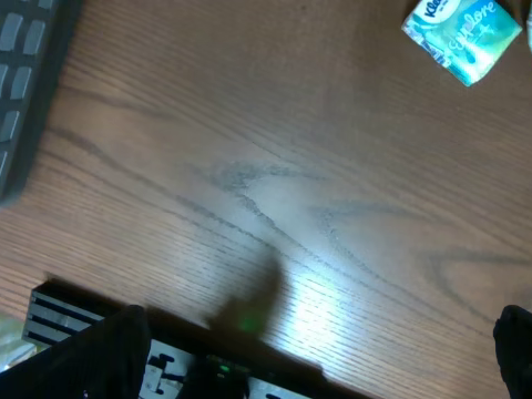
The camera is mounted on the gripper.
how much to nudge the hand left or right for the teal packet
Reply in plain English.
About 111mm to the right.
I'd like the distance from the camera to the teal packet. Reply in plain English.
It's 268mm away.
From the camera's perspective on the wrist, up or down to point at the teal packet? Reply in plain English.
Shift up.
